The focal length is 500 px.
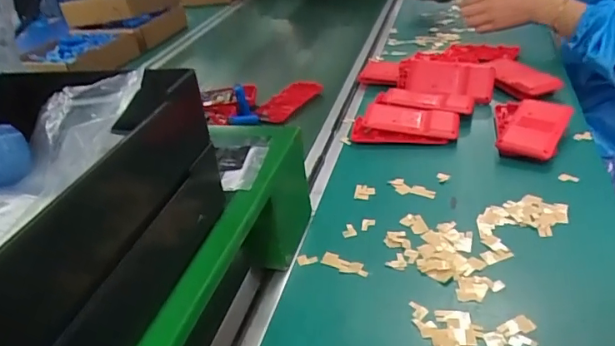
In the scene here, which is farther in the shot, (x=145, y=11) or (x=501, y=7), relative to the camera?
(x=145, y=11)

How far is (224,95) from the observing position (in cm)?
80.2

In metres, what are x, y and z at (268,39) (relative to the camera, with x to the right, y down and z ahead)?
(-0.106, -0.366, 1.380)

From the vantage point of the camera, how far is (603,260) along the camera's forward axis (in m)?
0.439

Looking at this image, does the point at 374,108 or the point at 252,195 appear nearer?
the point at 252,195

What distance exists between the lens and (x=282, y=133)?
1.586 ft

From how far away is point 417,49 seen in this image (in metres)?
0.933

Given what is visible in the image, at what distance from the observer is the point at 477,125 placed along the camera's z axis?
0.660 m

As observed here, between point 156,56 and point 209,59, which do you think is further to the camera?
point 209,59

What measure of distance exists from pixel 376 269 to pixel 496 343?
121mm

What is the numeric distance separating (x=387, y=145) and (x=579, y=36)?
0.374 m

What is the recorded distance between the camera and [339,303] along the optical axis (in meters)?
0.430

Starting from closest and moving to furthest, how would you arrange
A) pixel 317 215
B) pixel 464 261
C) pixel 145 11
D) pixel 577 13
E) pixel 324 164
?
pixel 464 261, pixel 317 215, pixel 324 164, pixel 577 13, pixel 145 11

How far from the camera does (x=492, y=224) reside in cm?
49.0

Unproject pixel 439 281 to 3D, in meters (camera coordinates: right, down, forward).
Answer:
(0.115, 0.095, 0.439)

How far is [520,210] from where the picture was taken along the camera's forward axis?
0.502 m

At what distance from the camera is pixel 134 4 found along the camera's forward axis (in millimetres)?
1138

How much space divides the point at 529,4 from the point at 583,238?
48.8 cm

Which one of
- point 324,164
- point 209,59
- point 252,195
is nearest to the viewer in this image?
point 252,195

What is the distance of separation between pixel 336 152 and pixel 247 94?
0.237m

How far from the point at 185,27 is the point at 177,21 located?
0.086ft

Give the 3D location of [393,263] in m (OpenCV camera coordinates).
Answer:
(0.080, 0.083, 0.465)

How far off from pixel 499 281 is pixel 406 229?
103mm
